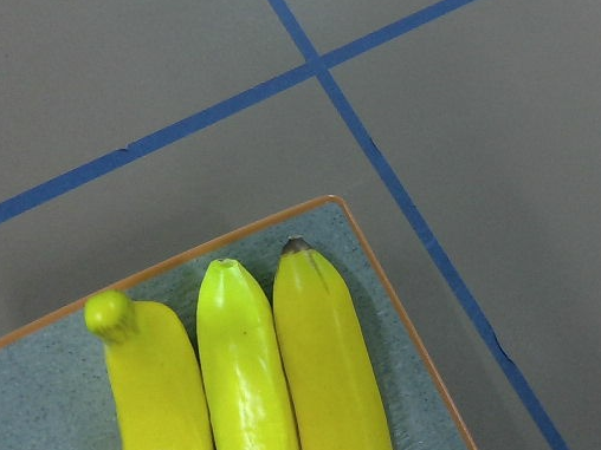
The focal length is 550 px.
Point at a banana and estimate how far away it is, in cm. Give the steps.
Pixel: (153, 369)
Edge pixels: (116, 404), (201, 383)
Size in the image = √((201 - 116)² + (404 - 383)²) = 88 px
Actual size ≈ 3.4 cm
Distance from the camera = focal length × actual size / size in the image = 550 × 3.4 / 88 = 21.2 cm
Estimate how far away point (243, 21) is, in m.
0.359
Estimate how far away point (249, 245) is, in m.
0.265
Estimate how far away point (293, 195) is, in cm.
33.9
